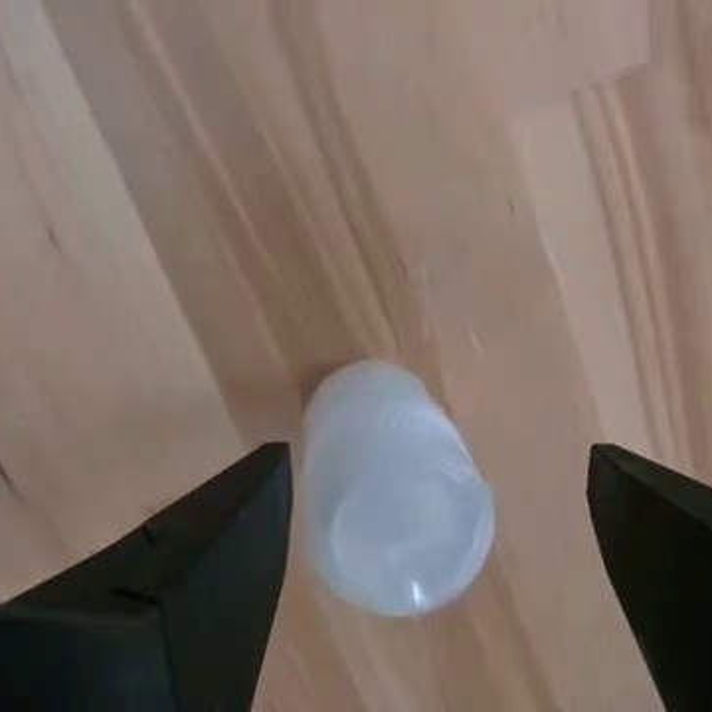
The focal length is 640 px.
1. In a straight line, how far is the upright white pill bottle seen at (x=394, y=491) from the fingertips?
About 1.6 centimetres.
